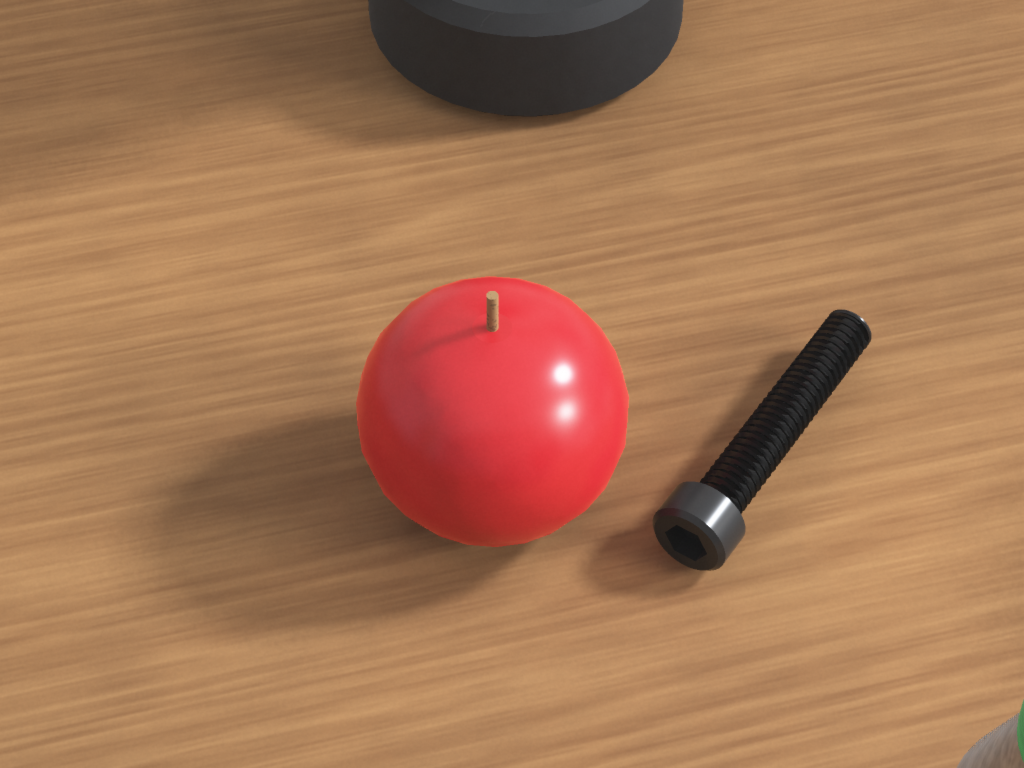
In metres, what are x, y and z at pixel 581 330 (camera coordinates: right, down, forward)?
(0.015, -0.011, 0.536)

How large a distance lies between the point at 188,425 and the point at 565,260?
0.338 ft

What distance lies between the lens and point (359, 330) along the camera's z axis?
60.2 centimetres

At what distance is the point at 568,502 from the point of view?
1.752 ft

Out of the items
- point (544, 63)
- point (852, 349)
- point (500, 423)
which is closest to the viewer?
point (500, 423)

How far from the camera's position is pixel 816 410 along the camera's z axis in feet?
1.884

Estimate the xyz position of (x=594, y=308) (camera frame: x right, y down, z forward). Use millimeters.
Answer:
(20, -18, 606)

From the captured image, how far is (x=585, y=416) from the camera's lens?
0.528m

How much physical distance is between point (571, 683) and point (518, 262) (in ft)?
0.406

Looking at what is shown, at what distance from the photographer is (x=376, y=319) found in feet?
1.981

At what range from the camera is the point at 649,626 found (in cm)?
54.6

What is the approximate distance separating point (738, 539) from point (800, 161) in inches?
5.13

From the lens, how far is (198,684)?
0.536 meters

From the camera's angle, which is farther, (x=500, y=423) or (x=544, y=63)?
(x=544, y=63)

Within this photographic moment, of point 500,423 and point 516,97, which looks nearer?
point 500,423

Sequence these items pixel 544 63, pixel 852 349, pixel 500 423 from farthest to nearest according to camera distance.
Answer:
1. pixel 544 63
2. pixel 852 349
3. pixel 500 423

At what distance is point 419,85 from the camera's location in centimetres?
65.0

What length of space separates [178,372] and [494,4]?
12.3 cm

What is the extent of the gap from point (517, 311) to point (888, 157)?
150mm

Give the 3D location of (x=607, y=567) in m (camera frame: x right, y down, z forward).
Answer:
(0.021, 0.041, 0.556)

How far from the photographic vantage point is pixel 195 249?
619 millimetres

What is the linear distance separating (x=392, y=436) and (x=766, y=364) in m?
0.109

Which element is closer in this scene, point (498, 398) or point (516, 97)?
point (498, 398)
